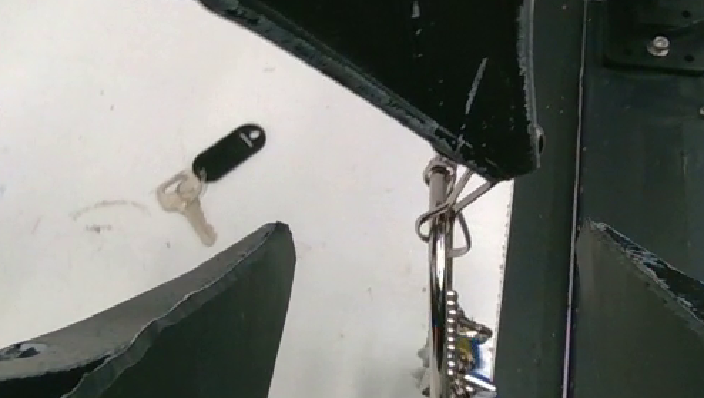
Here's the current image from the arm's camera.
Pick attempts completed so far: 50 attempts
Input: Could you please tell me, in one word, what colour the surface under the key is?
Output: White
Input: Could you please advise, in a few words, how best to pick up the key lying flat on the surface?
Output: Grip gently by its tag
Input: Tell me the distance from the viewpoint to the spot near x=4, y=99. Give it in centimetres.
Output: 43.6 cm
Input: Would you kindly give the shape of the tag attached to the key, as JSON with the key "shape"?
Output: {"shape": "elongated with rounded ends"}
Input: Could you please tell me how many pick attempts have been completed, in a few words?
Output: 50 attempts
